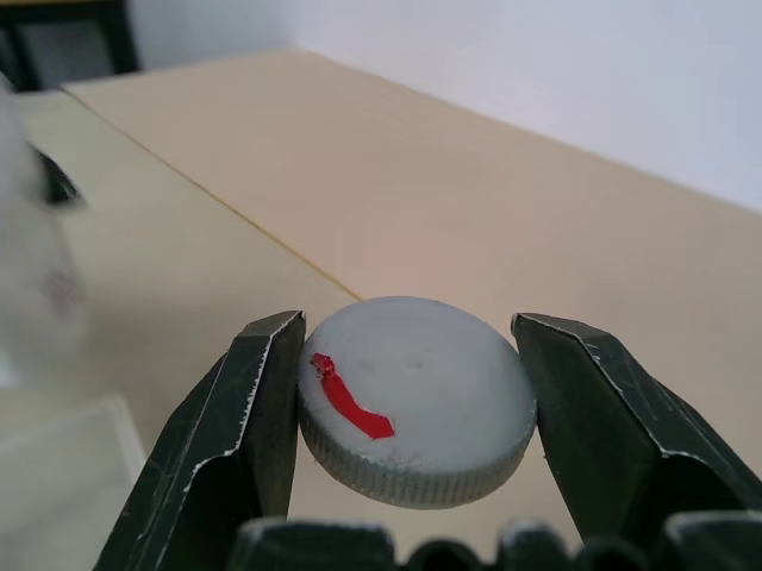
Looking at the lid near (416,399), how wide is it, in centimeters? Answer: 4.4
Estimate the distance from the camera to the lid near (416,399). [centimeters] Answer: 8.3
